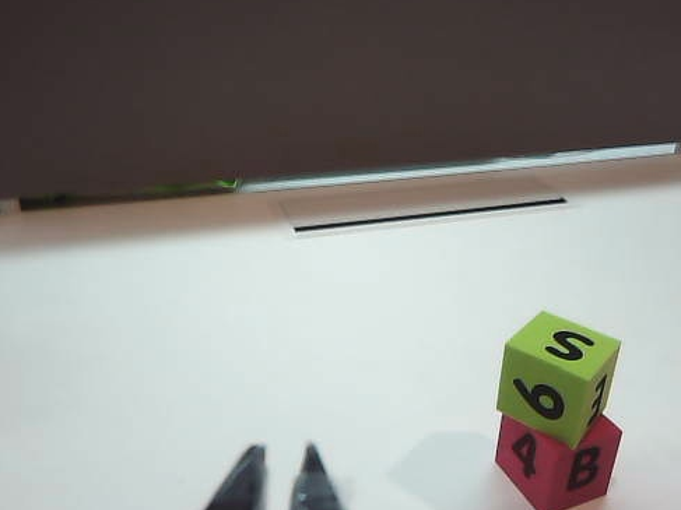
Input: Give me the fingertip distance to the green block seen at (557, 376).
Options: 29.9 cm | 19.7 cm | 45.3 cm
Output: 29.9 cm
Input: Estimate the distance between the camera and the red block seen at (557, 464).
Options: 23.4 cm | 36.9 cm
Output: 36.9 cm
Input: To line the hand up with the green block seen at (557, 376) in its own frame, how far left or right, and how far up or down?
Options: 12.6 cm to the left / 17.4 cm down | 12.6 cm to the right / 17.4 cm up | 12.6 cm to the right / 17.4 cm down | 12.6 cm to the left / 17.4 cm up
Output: 12.6 cm to the right / 17.4 cm down
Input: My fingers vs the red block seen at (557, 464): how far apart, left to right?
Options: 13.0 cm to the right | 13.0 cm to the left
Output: 13.0 cm to the right
